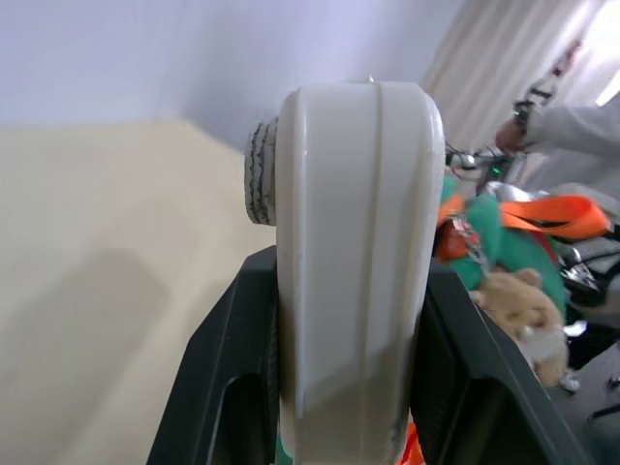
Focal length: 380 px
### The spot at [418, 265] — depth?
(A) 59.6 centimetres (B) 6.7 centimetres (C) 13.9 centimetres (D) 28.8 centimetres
(B)

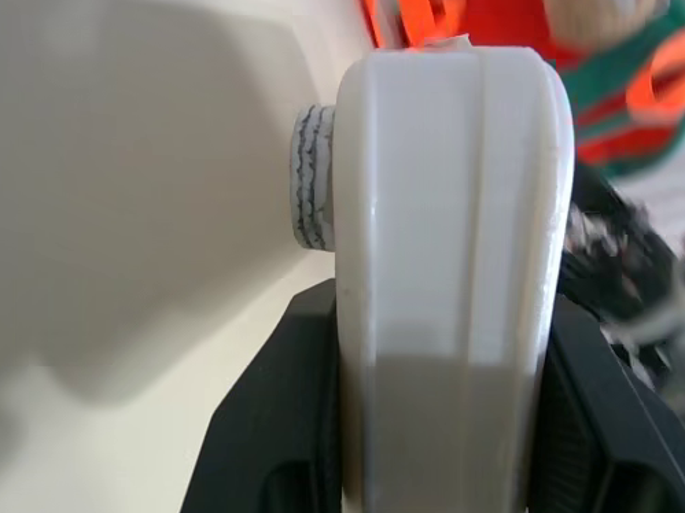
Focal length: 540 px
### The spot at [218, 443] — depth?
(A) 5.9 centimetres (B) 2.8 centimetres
(A)

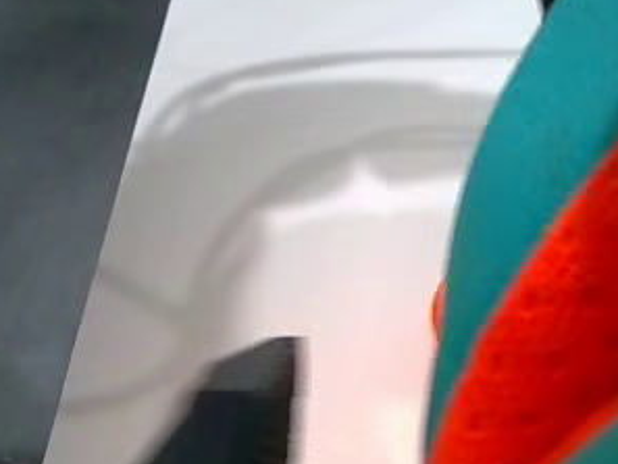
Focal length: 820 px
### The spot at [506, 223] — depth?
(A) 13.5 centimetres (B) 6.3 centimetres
(B)

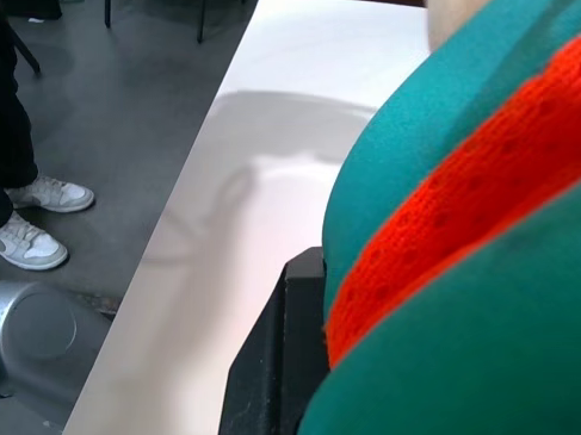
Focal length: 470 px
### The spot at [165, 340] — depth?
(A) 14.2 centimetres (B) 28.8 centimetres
(B)

